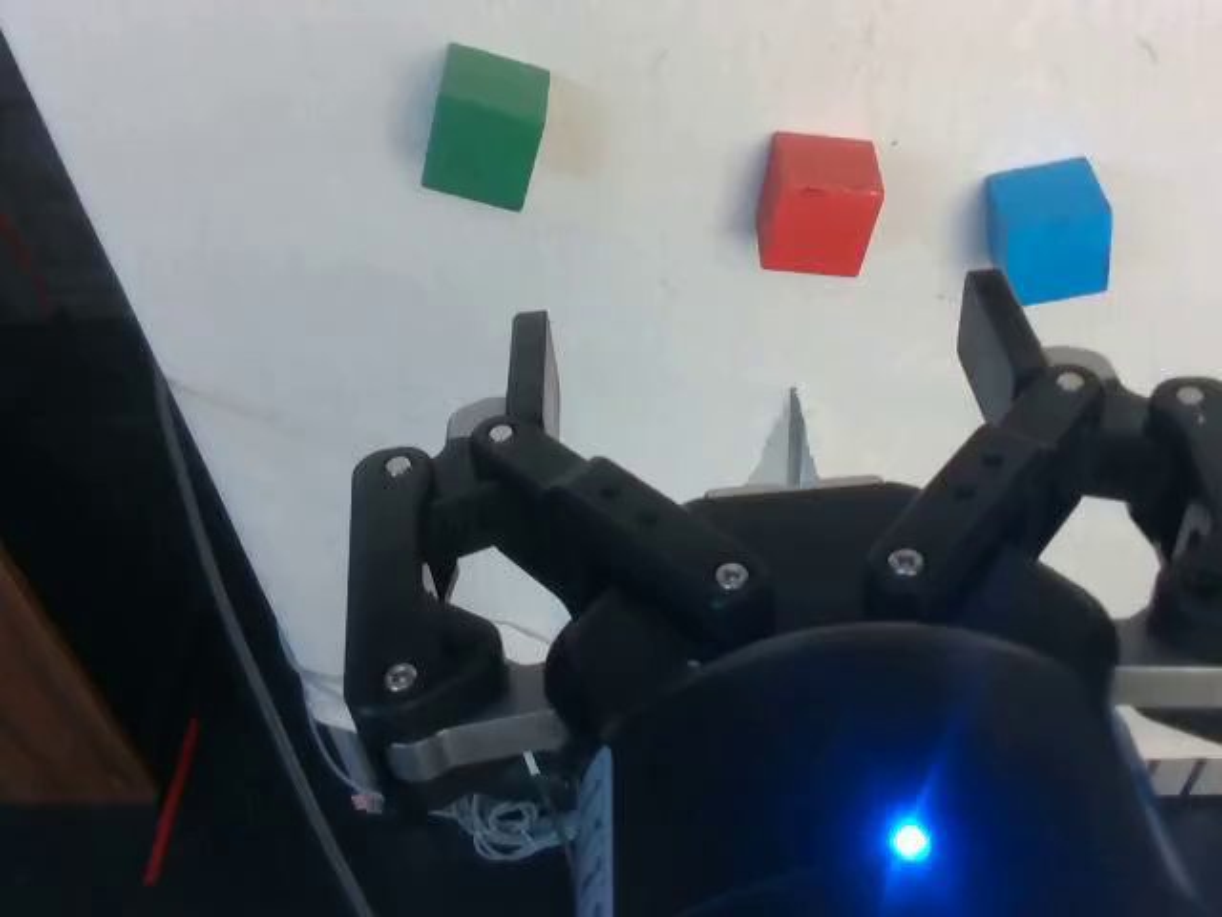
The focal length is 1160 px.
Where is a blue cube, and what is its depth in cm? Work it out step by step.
Position in the image: (1051, 211)
Edge pixels: (1038, 167), (1062, 296)
Size in pixels = √((1062 - 1038)² + (296 - 167)²) = 131 px
Real size ≈ 6.5 cm
Distance from the camera = focal length · real size / size in pixels = 1160 · 6.5 / 131 = 57.6 cm
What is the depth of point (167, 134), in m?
0.584
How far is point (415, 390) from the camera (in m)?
0.704
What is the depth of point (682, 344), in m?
0.674
